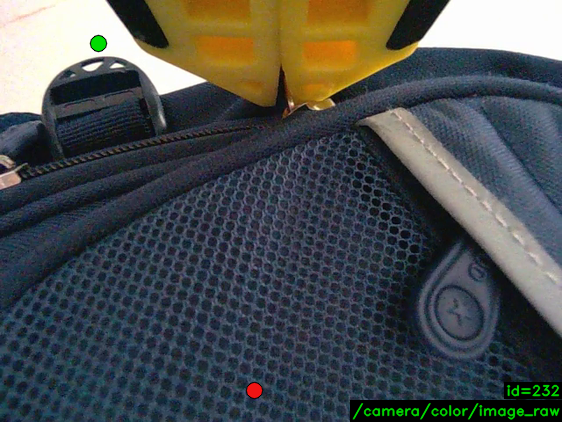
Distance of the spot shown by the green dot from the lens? Approximately 17.5 cm.
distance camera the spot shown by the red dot Looks like 6.4 cm.
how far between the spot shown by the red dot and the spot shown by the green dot I'd say 18.6 cm.
